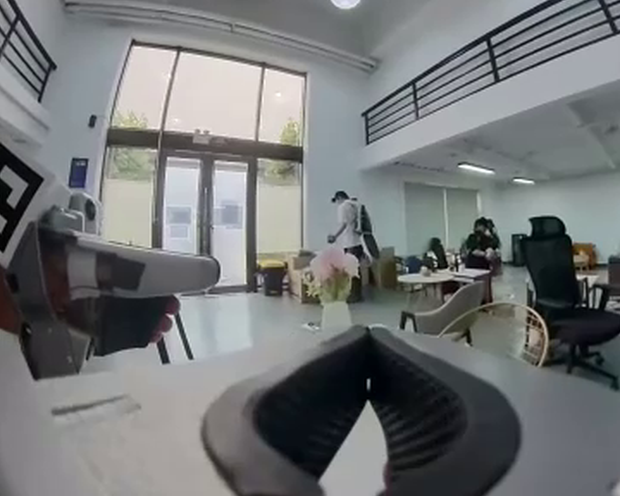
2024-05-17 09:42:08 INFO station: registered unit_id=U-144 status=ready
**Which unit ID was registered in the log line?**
Unit ID U-144

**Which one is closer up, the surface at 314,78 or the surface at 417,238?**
The surface at 314,78, by the look of it.

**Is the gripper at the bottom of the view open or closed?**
The gripper looks closed, with its two fingertips meeting.

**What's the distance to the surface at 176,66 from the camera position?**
Approximately 13.3 feet.

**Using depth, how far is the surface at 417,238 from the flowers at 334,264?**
Around 18.6 feet.

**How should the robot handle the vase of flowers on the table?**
Grip the vase gently around its body and keep it upright, without squeezing the petals.

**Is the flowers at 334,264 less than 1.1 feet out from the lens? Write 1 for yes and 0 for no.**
0

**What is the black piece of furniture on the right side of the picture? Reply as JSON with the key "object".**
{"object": "office chair"}

